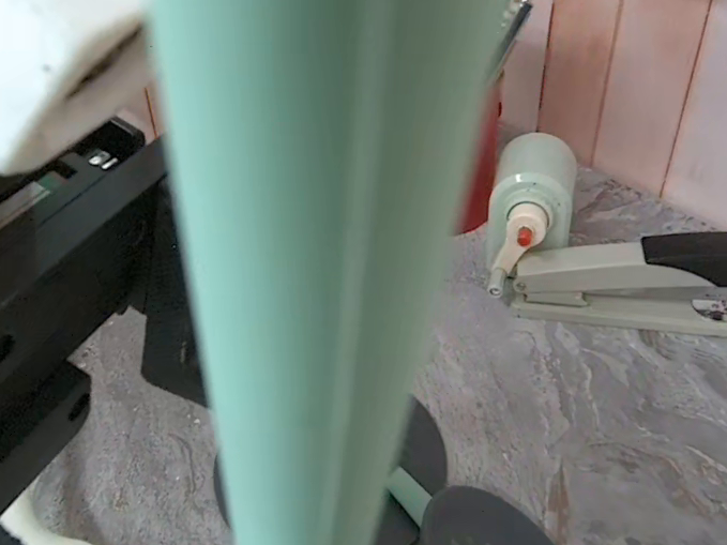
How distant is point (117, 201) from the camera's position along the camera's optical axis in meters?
0.147

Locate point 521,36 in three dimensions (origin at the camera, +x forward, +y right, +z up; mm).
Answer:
(717, 152, 218)

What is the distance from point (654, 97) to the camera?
0.633m

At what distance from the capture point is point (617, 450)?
44.6 cm

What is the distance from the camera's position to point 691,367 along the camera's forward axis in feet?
1.610

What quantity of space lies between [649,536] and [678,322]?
0.158 meters

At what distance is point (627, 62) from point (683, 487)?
1.173 ft

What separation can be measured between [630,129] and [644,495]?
34.7 centimetres

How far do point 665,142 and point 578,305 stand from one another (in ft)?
0.669

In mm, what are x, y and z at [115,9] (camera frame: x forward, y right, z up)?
(81, -29, 29)

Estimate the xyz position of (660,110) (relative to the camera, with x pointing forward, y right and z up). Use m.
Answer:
(0.633, 0.249, 0.130)

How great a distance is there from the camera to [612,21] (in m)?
0.635

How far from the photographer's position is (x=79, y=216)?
142 mm

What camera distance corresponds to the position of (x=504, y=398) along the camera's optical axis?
0.479 metres

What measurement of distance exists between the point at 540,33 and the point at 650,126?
0.136 m

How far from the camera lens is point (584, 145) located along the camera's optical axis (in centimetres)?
70.7

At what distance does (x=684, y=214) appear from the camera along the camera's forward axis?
0.613 meters
